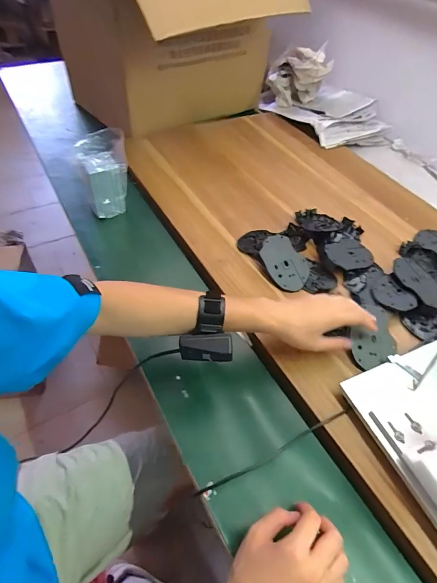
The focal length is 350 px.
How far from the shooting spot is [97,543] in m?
0.573

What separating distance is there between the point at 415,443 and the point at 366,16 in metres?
1.254

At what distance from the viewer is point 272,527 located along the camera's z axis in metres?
0.388

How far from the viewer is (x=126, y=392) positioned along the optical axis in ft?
3.703

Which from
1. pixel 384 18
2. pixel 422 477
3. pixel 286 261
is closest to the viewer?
pixel 422 477

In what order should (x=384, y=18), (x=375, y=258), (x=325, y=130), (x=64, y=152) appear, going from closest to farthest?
1. (x=375, y=258)
2. (x=64, y=152)
3. (x=325, y=130)
4. (x=384, y=18)

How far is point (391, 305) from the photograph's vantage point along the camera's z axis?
2.003ft

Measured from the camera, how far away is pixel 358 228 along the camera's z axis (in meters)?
0.756

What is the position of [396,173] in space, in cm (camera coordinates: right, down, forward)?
(53.4, -35.3, 104.9)

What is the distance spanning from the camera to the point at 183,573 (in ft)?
2.902

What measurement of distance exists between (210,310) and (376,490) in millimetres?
314

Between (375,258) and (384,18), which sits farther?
(384,18)

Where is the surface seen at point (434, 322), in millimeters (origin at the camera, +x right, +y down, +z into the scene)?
(380, 55, 616)

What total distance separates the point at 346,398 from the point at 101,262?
1.602 feet

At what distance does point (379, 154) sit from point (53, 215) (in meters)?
1.574

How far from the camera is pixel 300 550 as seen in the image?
352mm

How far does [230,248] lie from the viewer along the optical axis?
69.1 centimetres

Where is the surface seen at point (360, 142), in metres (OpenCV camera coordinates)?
(0.432, -0.453, 1.062)

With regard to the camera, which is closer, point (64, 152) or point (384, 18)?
point (64, 152)

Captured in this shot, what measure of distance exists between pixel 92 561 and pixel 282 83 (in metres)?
1.290

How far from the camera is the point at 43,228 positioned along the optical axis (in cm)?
184.0

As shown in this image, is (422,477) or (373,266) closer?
(422,477)

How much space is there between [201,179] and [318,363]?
0.538 metres
